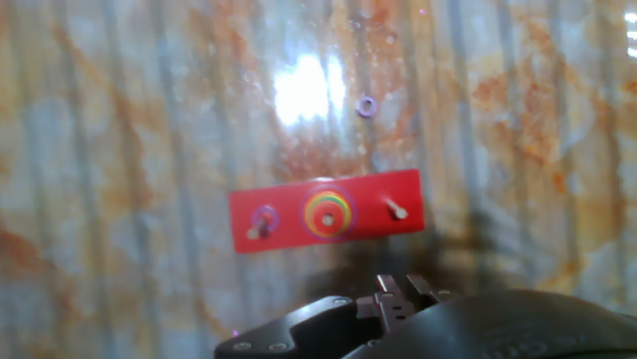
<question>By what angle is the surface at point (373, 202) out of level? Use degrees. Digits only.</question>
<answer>3</answer>
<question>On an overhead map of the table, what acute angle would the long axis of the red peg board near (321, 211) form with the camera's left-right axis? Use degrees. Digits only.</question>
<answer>7</answer>
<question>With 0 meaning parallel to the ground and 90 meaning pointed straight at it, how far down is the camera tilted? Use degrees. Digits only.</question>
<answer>86</answer>
